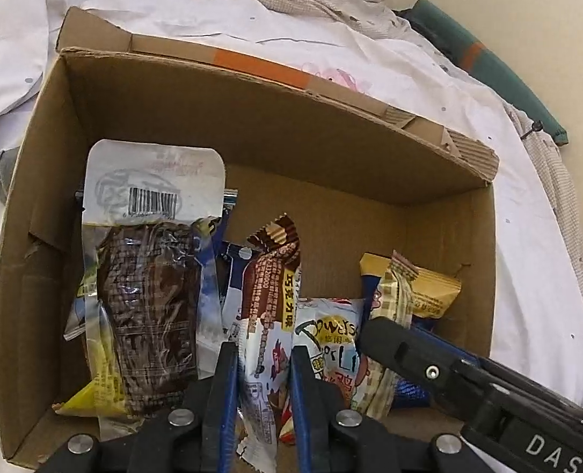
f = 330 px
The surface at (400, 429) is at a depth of 171mm.
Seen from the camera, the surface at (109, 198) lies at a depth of 139mm.
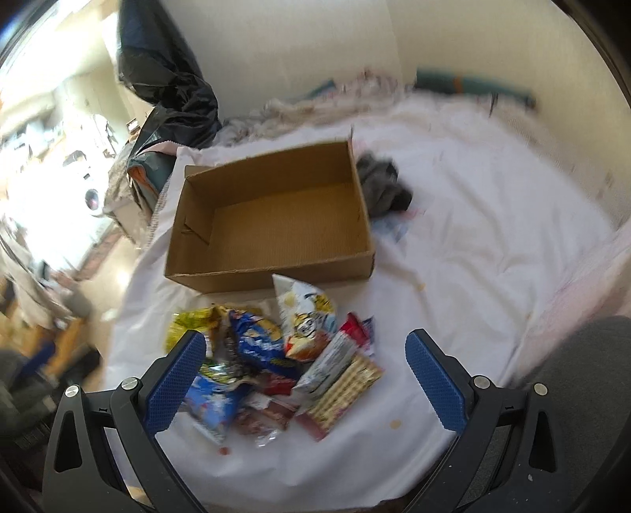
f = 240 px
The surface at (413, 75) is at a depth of 1253mm.
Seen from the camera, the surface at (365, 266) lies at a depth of 285mm.
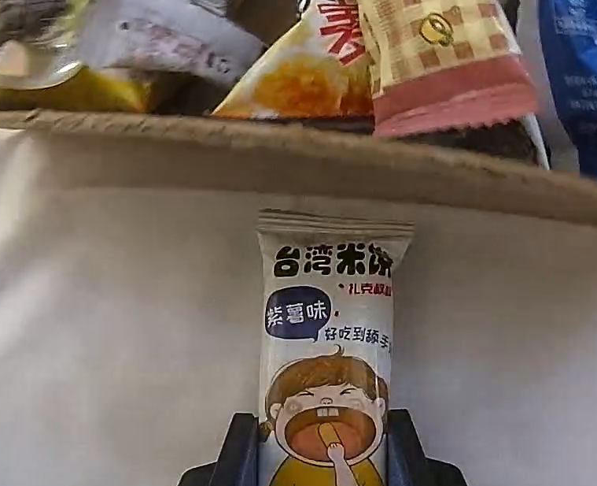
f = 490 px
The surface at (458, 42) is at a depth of 92mm.
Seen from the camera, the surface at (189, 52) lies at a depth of 124mm.
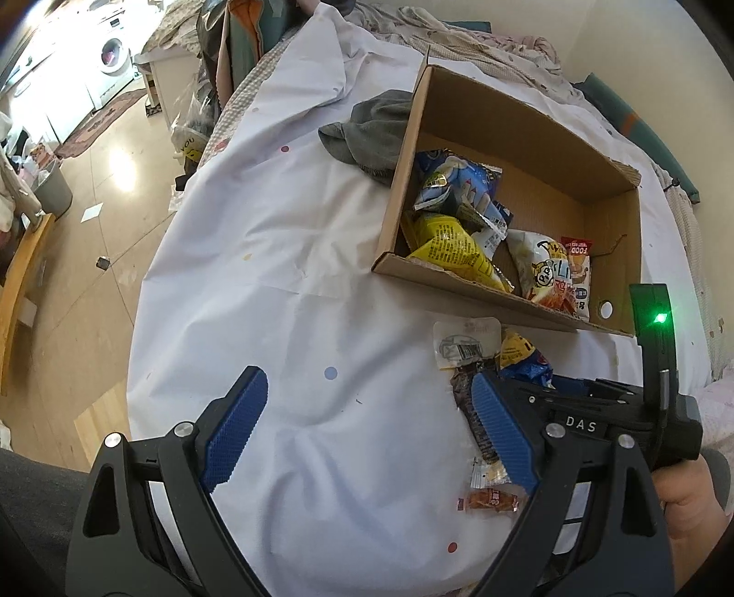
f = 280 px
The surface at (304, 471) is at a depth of 170mm.
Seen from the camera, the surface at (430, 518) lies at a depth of 170mm.
